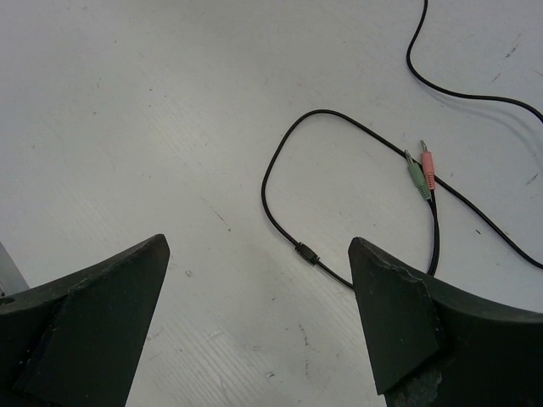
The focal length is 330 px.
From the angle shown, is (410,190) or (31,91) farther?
(31,91)

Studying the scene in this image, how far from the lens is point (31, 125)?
12.82 inches

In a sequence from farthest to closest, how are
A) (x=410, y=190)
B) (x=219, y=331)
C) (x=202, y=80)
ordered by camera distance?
(x=202, y=80) > (x=410, y=190) > (x=219, y=331)

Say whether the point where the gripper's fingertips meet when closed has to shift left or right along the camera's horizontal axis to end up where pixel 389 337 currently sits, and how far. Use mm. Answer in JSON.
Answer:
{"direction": "right", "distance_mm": 43}

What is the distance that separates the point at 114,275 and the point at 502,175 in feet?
0.992

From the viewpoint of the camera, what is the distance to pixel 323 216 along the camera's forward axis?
275 mm

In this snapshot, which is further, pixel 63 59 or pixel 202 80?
pixel 63 59

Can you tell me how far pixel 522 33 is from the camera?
319mm

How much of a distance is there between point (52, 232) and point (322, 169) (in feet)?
0.796

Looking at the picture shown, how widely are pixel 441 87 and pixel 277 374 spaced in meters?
0.288

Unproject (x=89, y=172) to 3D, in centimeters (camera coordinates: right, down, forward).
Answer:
(-16.8, -3.3, 30.4)

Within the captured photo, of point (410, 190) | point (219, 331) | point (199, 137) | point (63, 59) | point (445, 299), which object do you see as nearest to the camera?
point (445, 299)

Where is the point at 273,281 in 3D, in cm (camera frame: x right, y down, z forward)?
(0.1, 5.7, 26.2)

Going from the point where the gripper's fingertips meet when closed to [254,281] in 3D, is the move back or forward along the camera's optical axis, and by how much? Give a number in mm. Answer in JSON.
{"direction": "forward", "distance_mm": 113}

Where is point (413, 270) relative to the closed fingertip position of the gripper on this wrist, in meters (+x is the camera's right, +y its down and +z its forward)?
(0.052, 0.004, -0.043)

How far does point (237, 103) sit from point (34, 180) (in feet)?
0.665

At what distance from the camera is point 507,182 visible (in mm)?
273

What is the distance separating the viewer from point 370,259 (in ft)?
0.403

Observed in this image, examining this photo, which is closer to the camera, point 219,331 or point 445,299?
point 445,299

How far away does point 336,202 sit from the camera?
279 mm

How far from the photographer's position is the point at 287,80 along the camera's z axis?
321mm

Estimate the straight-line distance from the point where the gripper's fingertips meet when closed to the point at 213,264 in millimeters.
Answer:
130

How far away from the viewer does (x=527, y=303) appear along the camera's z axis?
0.799ft

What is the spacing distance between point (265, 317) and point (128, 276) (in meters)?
0.162

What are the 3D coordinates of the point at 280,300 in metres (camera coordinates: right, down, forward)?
(0.007, 0.071, 0.257)

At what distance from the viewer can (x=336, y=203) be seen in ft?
0.913

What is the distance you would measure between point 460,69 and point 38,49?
17.14 inches
